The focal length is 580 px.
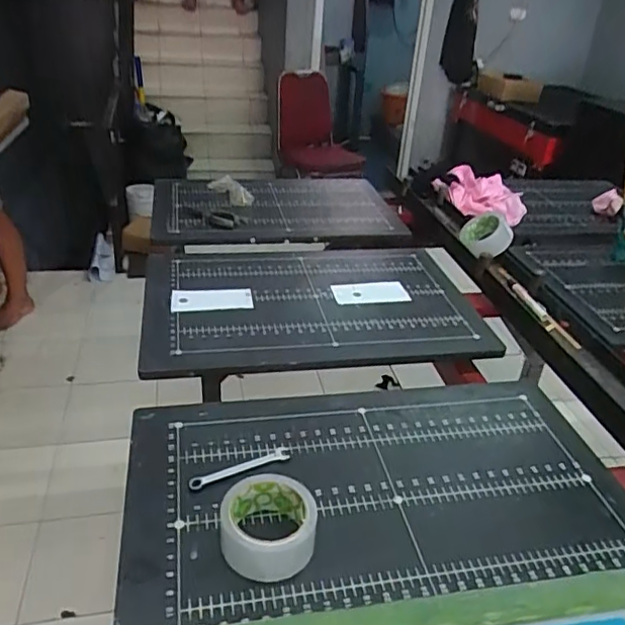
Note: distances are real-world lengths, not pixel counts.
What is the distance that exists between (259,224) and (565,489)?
0.925 m

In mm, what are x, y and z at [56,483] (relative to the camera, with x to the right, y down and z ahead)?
(-808, 541, 1834)

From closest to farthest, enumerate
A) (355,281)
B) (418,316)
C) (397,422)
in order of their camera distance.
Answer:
1. (397,422)
2. (418,316)
3. (355,281)

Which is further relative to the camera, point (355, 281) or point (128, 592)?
point (355, 281)

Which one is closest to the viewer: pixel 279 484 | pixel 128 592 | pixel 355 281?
pixel 128 592

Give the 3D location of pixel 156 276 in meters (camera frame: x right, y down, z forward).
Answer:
(-0.318, -0.073, 1.184)

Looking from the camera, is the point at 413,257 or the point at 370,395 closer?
the point at 370,395

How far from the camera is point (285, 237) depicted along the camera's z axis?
54.40 inches

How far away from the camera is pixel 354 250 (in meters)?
1.351

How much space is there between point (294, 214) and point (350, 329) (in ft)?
1.863

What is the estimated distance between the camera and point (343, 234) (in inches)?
58.22

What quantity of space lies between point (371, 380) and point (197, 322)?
0.319m

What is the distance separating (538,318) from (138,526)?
82.3 centimetres

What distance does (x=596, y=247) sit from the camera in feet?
4.624

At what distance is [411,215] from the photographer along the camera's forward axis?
167.4 centimetres

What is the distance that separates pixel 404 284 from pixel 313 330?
27.2 centimetres

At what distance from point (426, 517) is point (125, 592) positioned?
1.100 ft

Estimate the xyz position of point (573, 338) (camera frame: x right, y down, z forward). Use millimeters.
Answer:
(473, 47, 1053)

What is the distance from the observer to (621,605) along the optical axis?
0.502m

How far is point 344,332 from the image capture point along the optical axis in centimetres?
102.0

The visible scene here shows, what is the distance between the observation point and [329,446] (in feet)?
2.512

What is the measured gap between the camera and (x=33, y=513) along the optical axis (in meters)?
1.731

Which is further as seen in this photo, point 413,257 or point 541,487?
point 413,257
